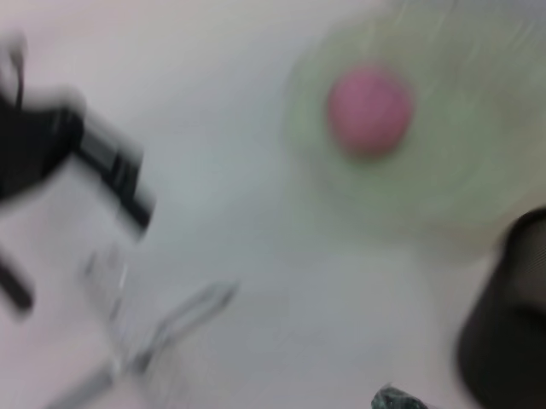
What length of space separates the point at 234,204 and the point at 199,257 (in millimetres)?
53

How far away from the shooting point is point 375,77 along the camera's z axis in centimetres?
39.5

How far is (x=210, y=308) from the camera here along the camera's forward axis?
35.5 cm

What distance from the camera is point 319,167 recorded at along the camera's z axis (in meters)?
0.427

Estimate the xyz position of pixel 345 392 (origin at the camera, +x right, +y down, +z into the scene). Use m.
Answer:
(0.041, 0.114, 0.316)

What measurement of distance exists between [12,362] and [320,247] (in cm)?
22.1

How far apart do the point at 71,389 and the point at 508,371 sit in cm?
25.4

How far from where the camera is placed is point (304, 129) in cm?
39.1

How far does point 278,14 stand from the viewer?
1.839ft

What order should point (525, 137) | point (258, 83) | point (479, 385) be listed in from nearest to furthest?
1. point (479, 385)
2. point (525, 137)
3. point (258, 83)

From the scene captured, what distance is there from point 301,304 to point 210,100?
22.6cm

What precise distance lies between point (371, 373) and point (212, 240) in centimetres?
14.9

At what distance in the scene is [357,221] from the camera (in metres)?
0.392

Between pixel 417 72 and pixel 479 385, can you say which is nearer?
pixel 479 385

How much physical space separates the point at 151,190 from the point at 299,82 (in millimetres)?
150

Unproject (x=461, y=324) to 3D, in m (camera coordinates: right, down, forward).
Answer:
(0.118, 0.077, 0.338)

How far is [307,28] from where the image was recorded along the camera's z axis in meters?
0.542

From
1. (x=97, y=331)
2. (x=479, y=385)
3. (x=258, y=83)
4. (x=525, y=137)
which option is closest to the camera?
(x=479, y=385)

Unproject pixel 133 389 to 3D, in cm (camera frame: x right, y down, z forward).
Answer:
(-9.1, 11.5, 32.5)

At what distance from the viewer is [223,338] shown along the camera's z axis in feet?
1.122

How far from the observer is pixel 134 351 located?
13.29 inches

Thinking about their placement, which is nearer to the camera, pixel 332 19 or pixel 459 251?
pixel 459 251
